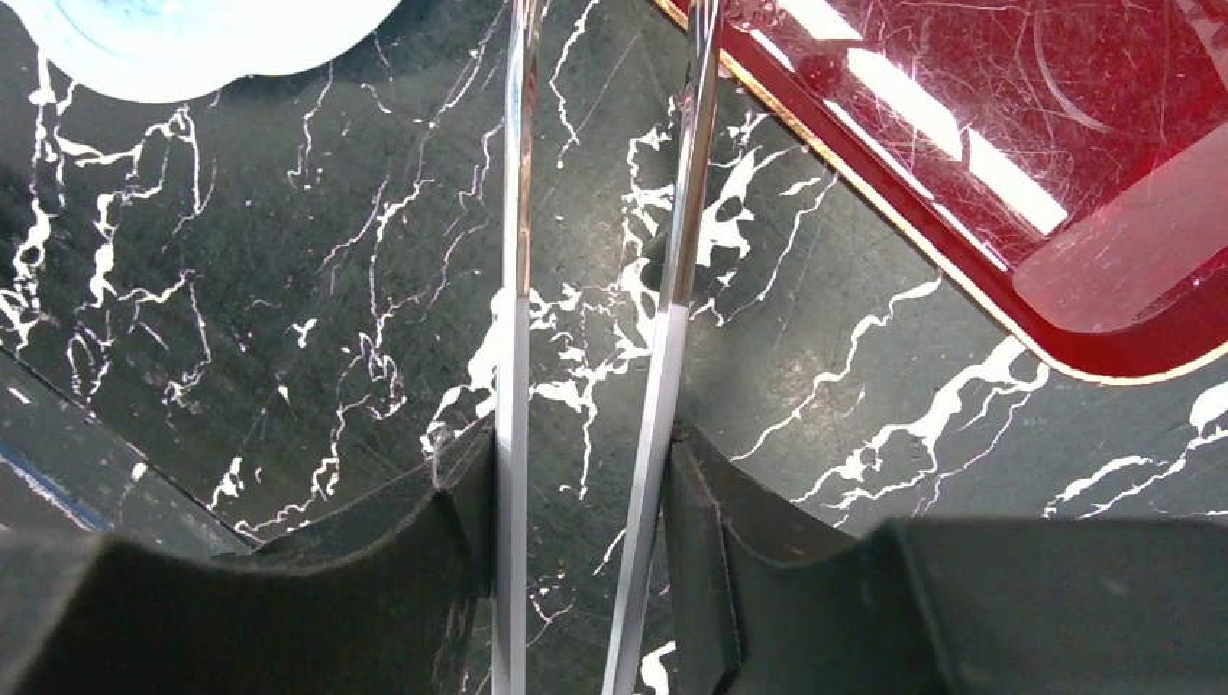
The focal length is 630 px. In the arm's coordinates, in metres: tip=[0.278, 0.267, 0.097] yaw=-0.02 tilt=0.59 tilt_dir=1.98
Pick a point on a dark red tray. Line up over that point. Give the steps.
Dark red tray: pixel (1017, 119)
Going straight down, the gripper lands at: (651, 328)
Gap right in the image ≈ 0.103 m
Gap up in the image ≈ 0.070 m
Image right, in the arm's axes = (cos(yaw), sin(yaw)) = (cos(-0.02), sin(-0.02)) = (1.000, -0.020)
Image up, in the arm's axes = (-sin(yaw), cos(yaw)) = (0.020, 1.000)
Move = gap right × image right + gap up × image up = 0.103 × (1.000, -0.020) + 0.070 × (0.020, 1.000) = (0.104, 0.068) m
New position = tip + move = (0.278, 0.267) + (0.104, 0.068) = (0.382, 0.335) m
Distance to move = √(0.104² + 0.068²) = 0.124 m
Lined up before the move (within 0.02 m)? 0.124 ≥ 0.02, so no
